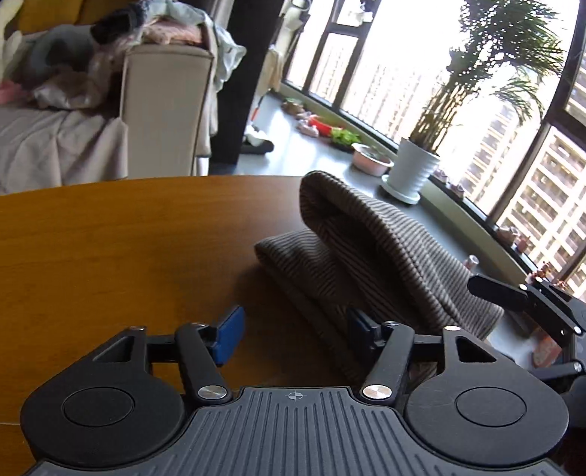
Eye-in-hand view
Give me the depth of the wooden table seen at (106, 258). Measure in centimeters. -> 20.3 cm
Can you see the potted plant? -> yes
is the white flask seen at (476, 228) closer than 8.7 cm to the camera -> no white flask in this image
